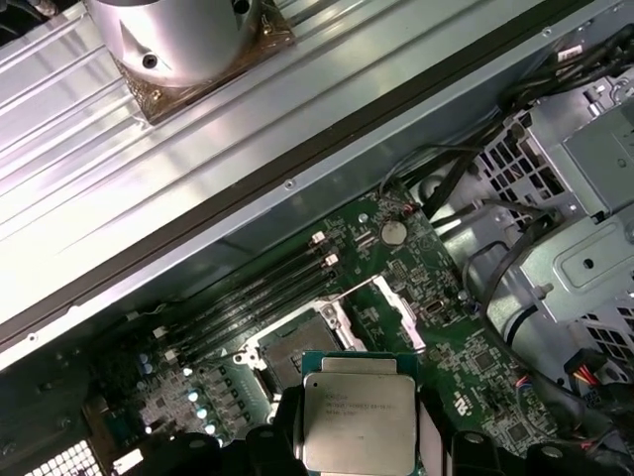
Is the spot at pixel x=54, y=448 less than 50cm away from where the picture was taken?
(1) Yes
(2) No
1
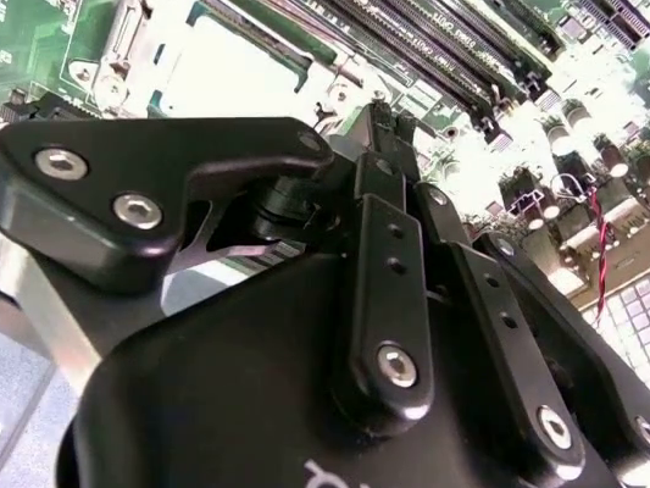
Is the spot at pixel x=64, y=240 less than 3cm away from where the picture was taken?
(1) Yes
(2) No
2
